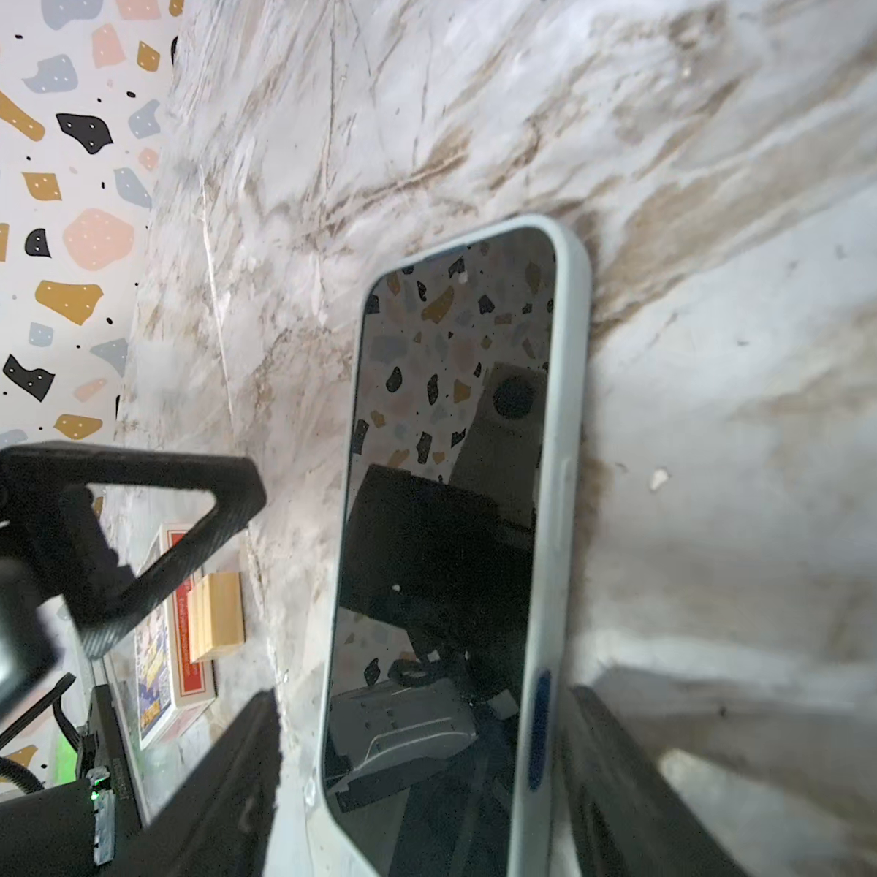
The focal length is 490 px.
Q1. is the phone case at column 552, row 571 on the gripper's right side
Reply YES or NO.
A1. YES

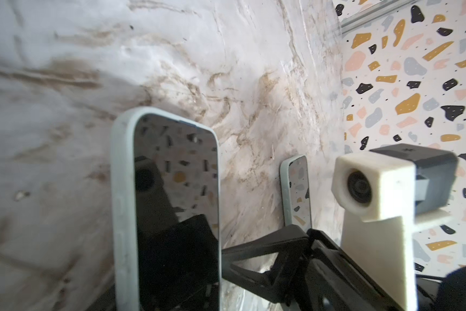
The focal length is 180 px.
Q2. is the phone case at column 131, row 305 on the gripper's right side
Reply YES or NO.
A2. NO

